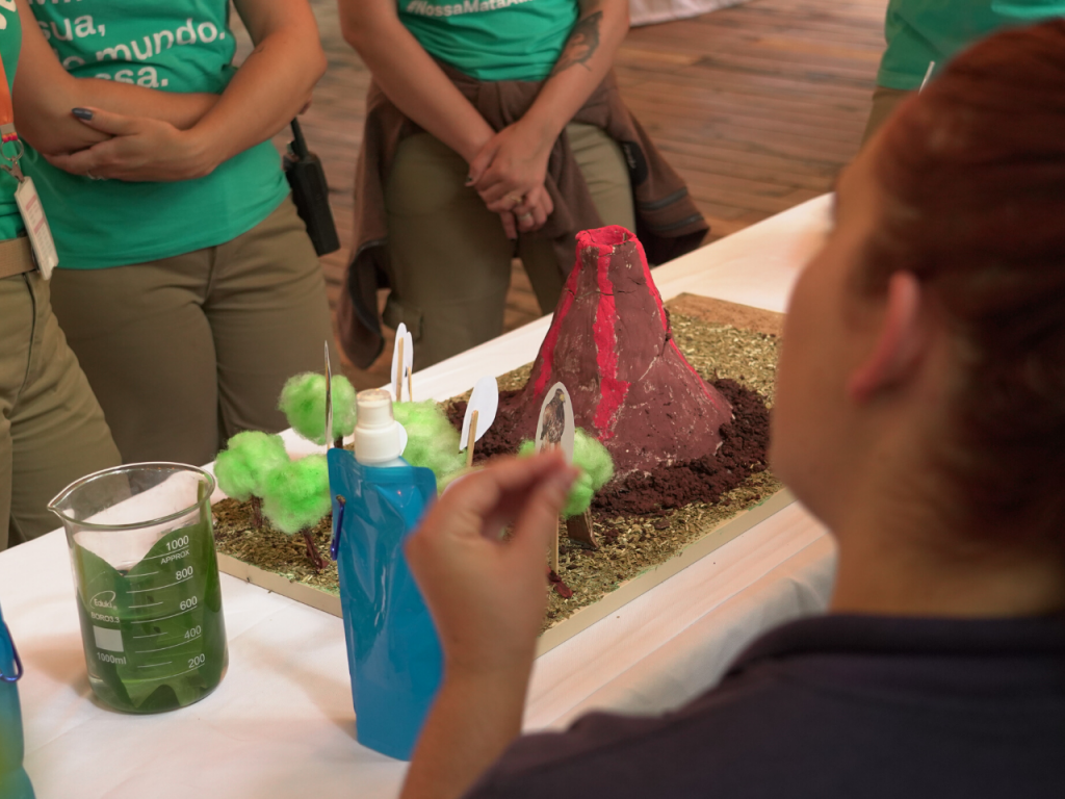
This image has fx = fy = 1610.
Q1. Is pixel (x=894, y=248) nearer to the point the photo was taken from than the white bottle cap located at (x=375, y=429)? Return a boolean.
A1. true

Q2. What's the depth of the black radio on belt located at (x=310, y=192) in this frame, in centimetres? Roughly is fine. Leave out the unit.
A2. 170

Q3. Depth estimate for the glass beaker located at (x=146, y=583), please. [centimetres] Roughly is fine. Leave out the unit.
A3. 98

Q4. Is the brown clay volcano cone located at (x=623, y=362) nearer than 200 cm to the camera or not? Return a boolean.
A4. true

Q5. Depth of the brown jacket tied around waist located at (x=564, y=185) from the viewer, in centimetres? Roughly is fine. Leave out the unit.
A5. 176

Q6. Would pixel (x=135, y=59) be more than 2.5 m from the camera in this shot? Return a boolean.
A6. false

